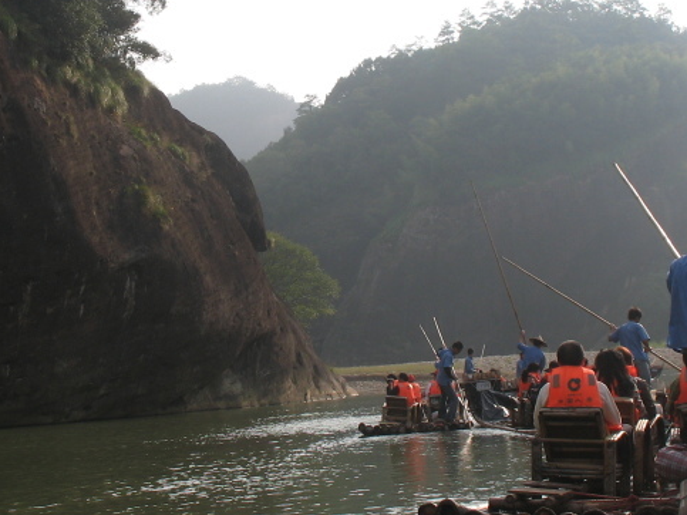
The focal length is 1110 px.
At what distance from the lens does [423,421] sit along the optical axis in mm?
21083

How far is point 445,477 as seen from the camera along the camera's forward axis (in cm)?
1379

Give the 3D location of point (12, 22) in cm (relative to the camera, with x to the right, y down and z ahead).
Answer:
(-890, -631, 2901)

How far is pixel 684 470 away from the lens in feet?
29.1

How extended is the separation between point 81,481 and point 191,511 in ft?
12.0

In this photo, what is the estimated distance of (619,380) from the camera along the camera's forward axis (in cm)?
1118

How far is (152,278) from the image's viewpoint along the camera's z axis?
3229 cm

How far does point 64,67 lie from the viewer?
1225 inches

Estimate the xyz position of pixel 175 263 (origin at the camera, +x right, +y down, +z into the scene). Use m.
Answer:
(-5.04, 0.18, 33.04)

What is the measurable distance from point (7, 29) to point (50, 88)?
2.12 metres

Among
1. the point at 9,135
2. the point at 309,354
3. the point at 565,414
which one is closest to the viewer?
the point at 565,414

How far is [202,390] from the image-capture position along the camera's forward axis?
117 feet

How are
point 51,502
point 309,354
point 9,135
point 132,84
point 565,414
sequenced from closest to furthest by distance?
point 565,414 → point 51,502 → point 9,135 → point 132,84 → point 309,354

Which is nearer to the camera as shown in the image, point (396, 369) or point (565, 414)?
point (565, 414)

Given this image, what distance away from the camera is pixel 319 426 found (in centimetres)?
2538

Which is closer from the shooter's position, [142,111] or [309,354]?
[142,111]

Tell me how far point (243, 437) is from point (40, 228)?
9.41m

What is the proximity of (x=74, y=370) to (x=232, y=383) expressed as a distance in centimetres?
770

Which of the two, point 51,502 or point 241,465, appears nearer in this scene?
point 51,502

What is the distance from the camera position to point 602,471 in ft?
31.0

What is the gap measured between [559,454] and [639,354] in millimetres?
4889

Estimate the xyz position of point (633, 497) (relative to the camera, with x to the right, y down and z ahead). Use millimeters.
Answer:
(2285, 1883, 9034)

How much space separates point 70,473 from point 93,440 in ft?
23.8
